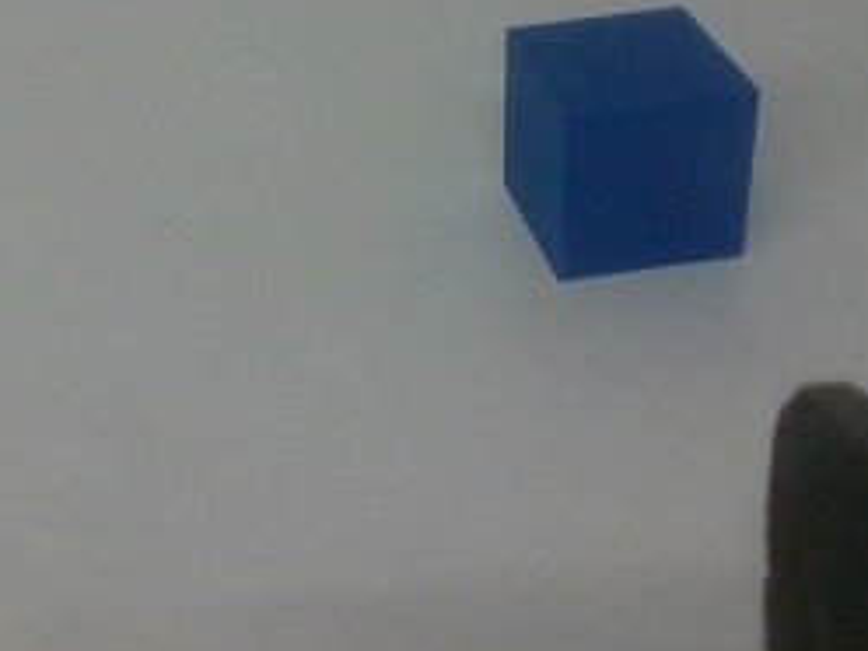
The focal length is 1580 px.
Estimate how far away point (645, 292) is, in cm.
41.1
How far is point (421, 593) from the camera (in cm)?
32.7
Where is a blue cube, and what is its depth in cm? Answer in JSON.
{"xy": [635, 103], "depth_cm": 39.3}
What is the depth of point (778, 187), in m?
0.451
